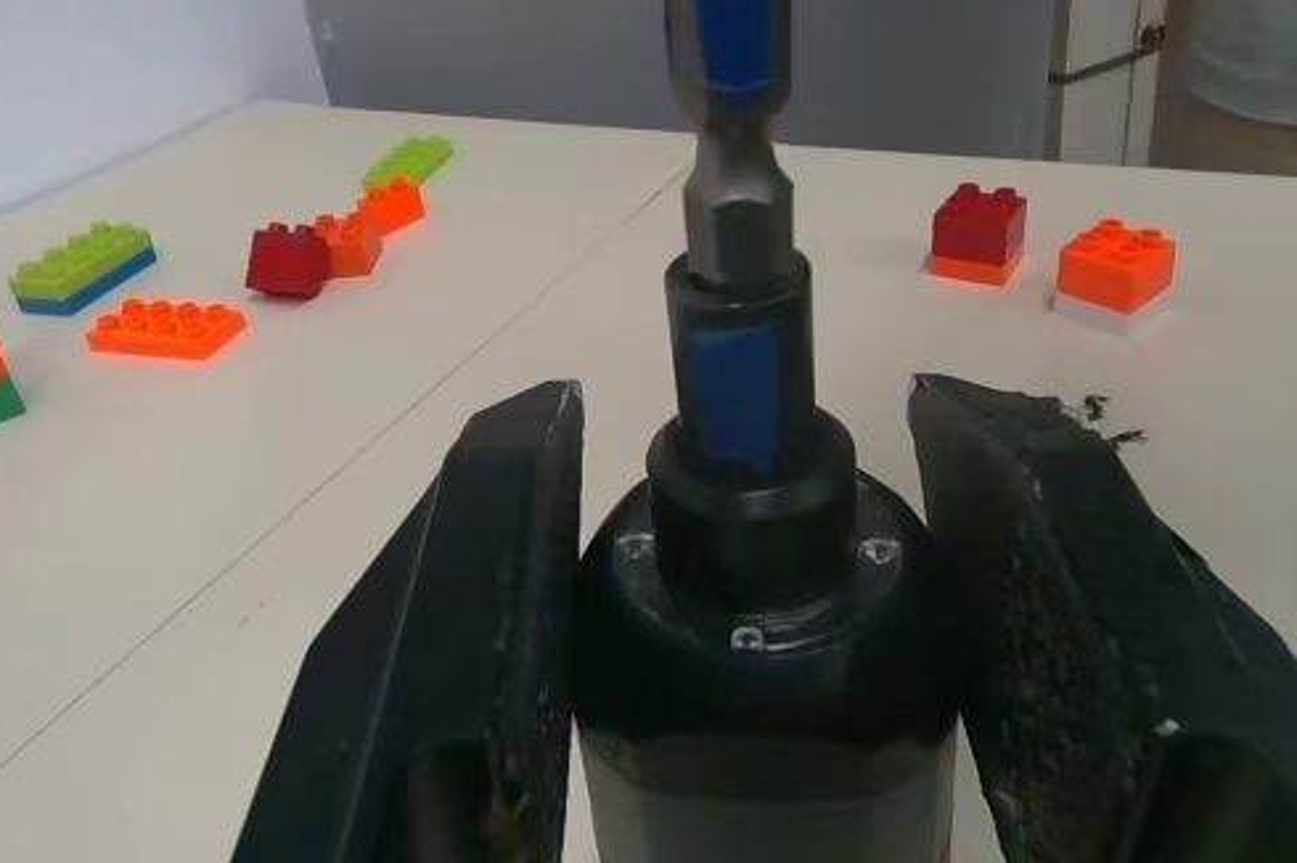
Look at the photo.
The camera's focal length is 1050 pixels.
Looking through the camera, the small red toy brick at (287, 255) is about 44.9 centimeters away.
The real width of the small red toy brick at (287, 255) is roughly 3.4 centimeters.
